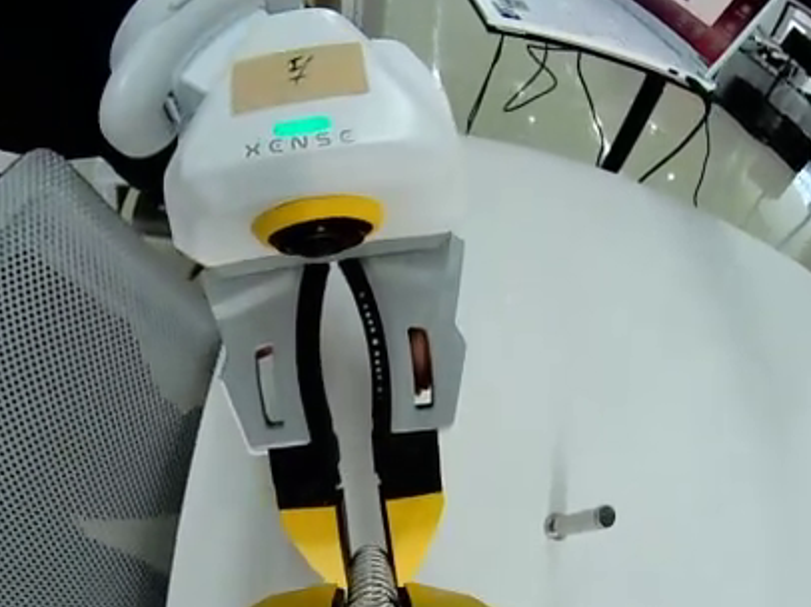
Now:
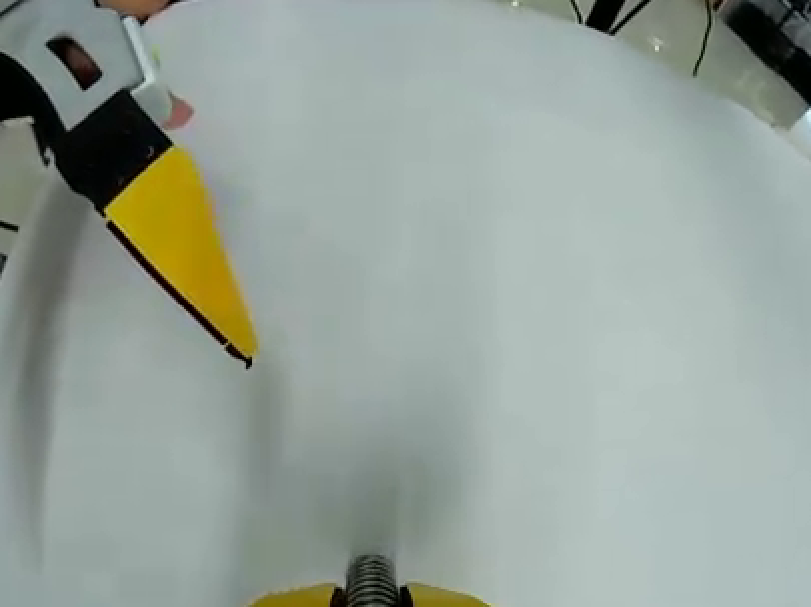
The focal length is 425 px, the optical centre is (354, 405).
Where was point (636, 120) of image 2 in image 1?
[660, 261]
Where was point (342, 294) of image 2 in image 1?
[518, 382]
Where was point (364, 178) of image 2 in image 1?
[518, 310]
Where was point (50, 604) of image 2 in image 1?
hidden
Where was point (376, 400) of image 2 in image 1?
[541, 441]
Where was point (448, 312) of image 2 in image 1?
[571, 394]
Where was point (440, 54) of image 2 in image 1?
[544, 215]
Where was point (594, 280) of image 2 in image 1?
[640, 375]
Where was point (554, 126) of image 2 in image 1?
[614, 274]
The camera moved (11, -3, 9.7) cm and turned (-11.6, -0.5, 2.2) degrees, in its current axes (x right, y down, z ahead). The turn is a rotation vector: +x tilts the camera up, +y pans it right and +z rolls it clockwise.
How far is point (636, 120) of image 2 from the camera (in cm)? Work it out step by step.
Match in image 1: (660, 261)
Lens distortion: too large to triangulate
Depth by eye ≈ 17.2 cm
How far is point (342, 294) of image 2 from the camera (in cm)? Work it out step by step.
Match in image 1: (518, 382)
Lens distortion: too large to triangulate
Depth by eye ≈ 15.3 cm
